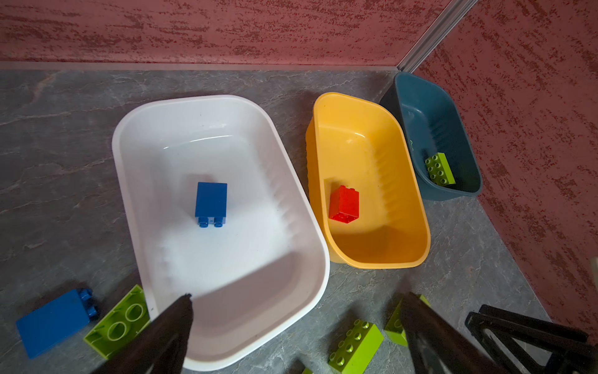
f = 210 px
Operator: Sweeping a vertical line from the image's left edge toward its right, would it reach the green brick near <358, 348> before the solid blue brick near <53, 322>?
Robot: No
Operator: If an object sitting exactly at the photo's centre swapped places with the solid blue brick near <53, 322>, which way would the solid blue brick near <53, 322> move, right or left?
Robot: Right
